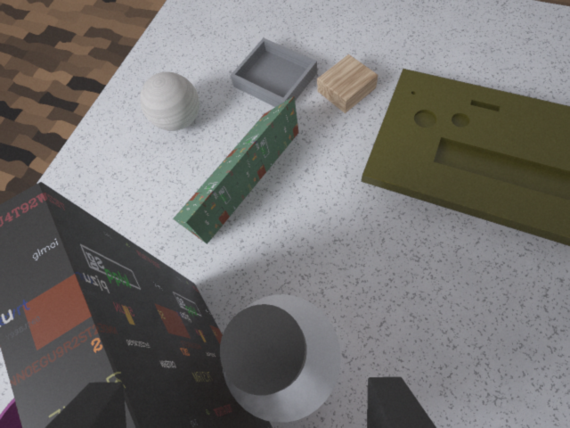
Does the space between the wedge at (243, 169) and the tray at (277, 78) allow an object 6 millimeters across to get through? Yes
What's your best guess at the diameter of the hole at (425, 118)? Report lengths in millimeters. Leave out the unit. 21
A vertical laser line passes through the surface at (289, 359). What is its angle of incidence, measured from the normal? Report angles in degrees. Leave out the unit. 0
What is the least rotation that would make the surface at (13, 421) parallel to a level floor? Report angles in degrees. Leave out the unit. 67
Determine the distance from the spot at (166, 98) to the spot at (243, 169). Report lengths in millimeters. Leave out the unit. 104
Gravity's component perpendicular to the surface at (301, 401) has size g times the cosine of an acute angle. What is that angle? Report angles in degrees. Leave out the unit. 66
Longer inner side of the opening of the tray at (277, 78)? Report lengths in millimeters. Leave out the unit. 63
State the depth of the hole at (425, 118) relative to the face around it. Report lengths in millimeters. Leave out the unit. 4
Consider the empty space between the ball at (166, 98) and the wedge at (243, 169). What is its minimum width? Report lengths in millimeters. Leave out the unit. 49
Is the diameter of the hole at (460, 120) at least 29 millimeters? No
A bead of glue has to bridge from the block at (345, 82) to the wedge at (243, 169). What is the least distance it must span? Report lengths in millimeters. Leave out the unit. 48
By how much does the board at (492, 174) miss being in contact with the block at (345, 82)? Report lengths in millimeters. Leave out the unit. 20
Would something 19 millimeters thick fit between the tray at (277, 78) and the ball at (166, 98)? Yes
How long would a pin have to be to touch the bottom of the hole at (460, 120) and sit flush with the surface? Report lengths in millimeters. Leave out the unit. 5
